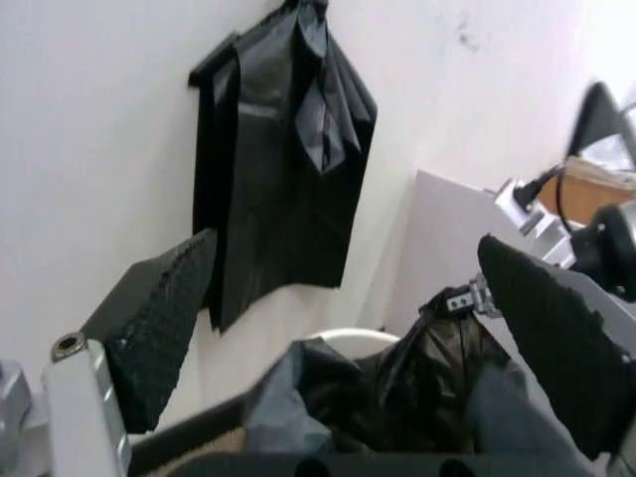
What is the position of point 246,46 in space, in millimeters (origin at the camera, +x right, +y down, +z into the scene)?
(-86, -180, 395)

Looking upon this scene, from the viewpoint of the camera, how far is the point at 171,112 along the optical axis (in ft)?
1.36

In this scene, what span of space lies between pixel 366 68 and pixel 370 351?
1.361ft

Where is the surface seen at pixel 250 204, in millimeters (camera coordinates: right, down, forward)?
(-90, -38, 443)

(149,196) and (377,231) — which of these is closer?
(149,196)

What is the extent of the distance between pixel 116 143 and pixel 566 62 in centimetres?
174.7

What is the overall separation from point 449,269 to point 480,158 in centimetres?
47.4

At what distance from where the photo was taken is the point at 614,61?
1.55 m

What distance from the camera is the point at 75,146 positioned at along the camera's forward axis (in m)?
0.36

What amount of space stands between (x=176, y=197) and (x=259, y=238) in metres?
0.12

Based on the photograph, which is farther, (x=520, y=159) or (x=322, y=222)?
(x=520, y=159)

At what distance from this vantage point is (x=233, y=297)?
453 mm

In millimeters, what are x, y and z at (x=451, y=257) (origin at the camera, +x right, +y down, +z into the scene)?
(323, 30, 774)

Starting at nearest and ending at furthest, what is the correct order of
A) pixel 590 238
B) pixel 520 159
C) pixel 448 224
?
1. pixel 590 238
2. pixel 448 224
3. pixel 520 159

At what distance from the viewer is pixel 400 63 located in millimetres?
696

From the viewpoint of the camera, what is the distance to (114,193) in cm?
39.3

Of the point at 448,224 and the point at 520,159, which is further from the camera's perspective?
the point at 520,159

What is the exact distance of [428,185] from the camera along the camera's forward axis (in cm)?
81.0

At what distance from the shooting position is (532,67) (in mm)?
1184

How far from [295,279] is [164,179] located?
28.0 cm

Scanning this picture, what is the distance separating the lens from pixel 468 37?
85.3 centimetres

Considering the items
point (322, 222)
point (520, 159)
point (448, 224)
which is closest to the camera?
point (322, 222)

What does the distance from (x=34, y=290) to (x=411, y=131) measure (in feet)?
2.42
